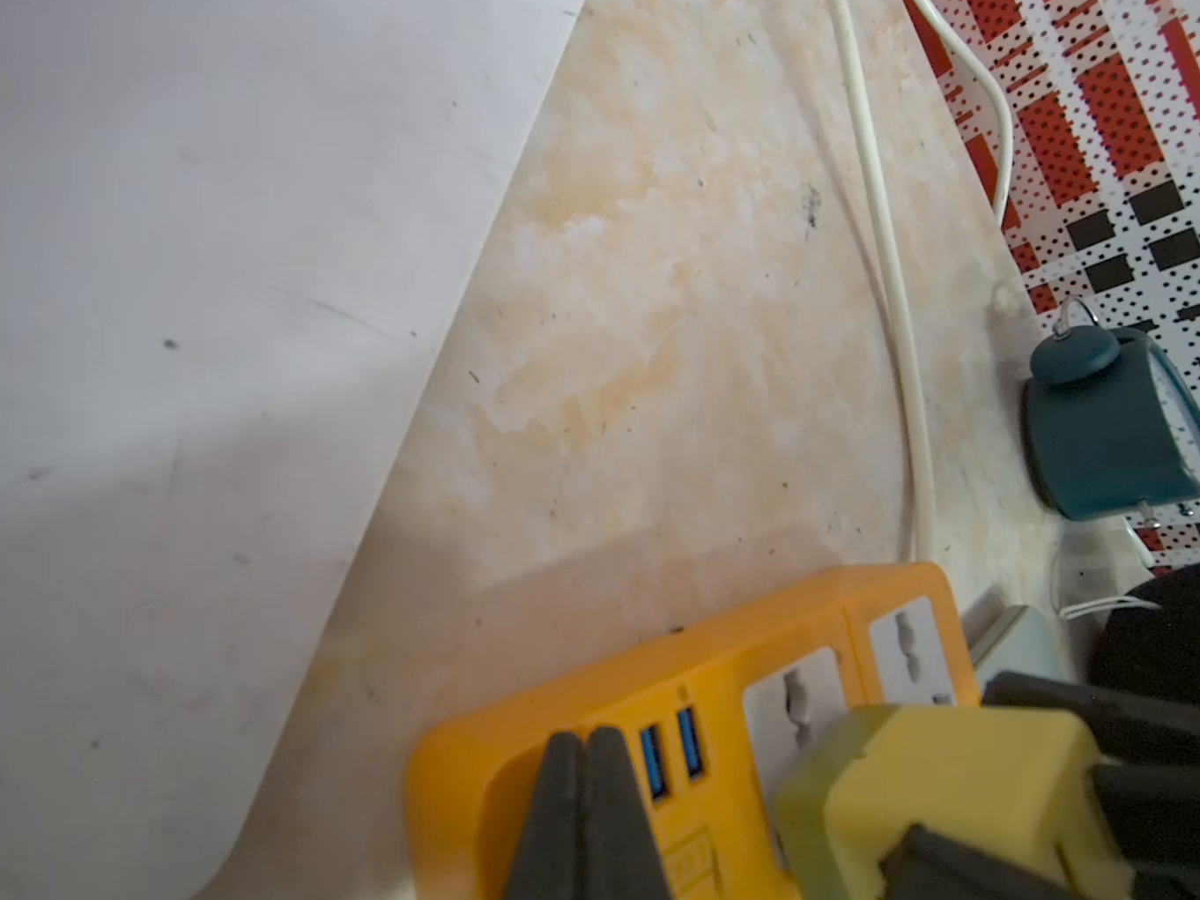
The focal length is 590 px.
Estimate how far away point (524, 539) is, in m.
0.135
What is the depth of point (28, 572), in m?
0.078
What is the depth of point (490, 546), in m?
0.130
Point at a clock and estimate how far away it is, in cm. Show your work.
Position in the image: (1100, 427)
Edges: (1109, 329), (1135, 509)
Apparent span = sqrt((1135 - 1109)^2 + (509 - 329)^2) = 182 px
Real span ≈ 8.3 cm
Distance = focal length * real span / apparent span = 590 * 8.3 / 182 = 26.9 cm
